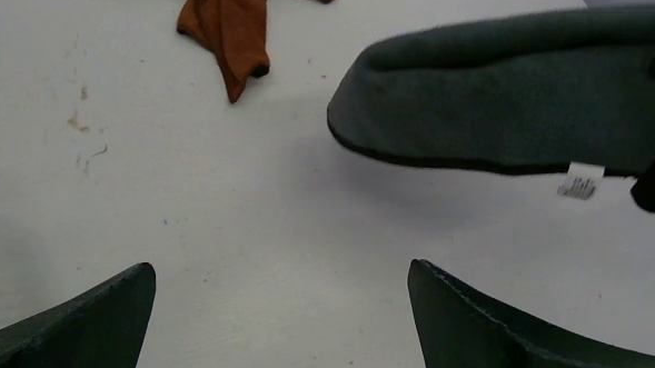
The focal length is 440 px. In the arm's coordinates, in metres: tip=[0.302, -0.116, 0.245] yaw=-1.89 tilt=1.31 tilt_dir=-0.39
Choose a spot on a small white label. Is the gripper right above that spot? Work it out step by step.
Small white label: pixel (584, 177)
Where the gripper would land: (224, 348)
Gap right in the picture ≈ 0.201 m
Gap up in the picture ≈ 0.084 m
Picture right, in the arm's axes = (cos(yaw), sin(yaw)) = (cos(-1.89), sin(-1.89)) = (-0.314, -0.949)
Picture up, in the arm's axes = (-sin(yaw), cos(yaw)) = (0.949, -0.314)
Move = gap right × picture right + gap up × picture up = 0.201 × (-0.314, -0.949) + 0.084 × (0.949, -0.314) = (0.017, -0.217) m
Target = tip + move = (0.302, -0.116) + (0.017, -0.217) = (0.319, -0.333) m
Distance to move = √(0.017² + (-0.217)²) = 0.218 m
Lined up (within 0.02 m)? 0.218 ≥ 0.02, so no
